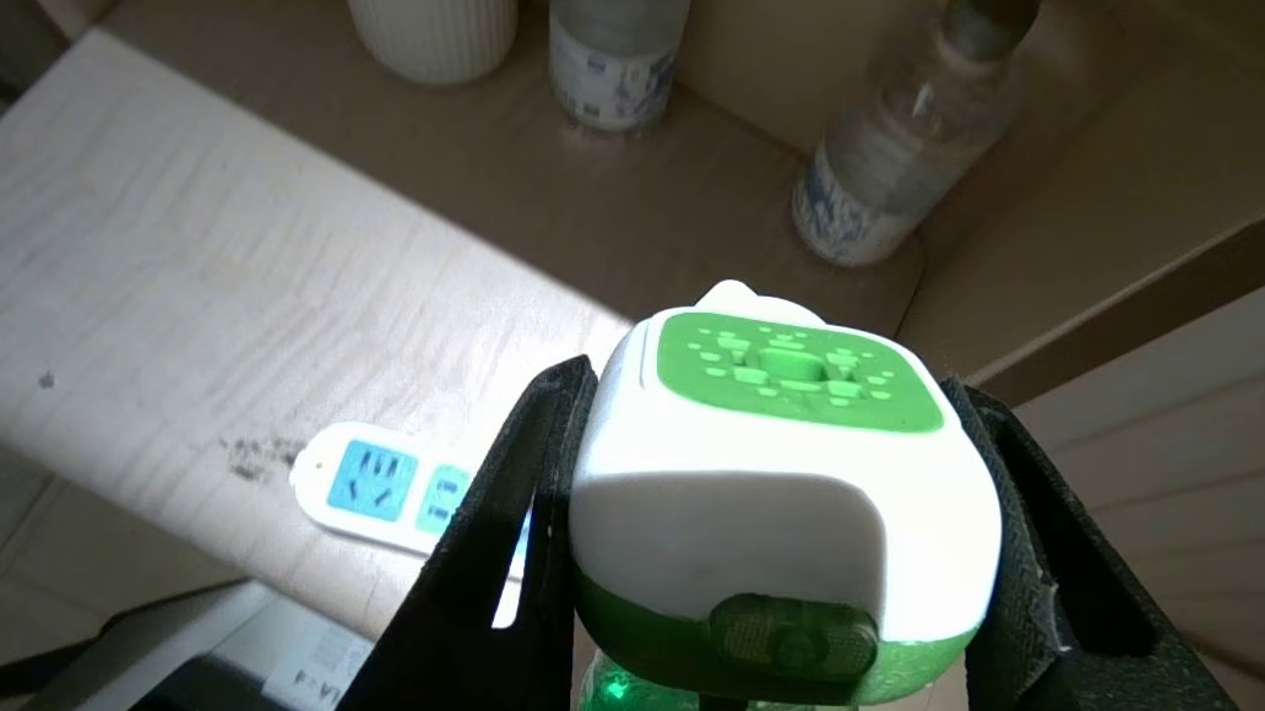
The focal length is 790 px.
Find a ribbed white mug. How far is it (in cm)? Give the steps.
Location: (438, 27)
Edges: (359, 33), (514, 33)
Span in the image = 514 - 359 = 155 px
Real span ≈ 8.6 cm
Distance = focal length * real span / span in the image = 790 * 8.6 / 155 = 43.8 cm
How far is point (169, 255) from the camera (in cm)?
42.0
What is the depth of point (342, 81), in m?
0.47
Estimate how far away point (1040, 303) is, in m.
0.30
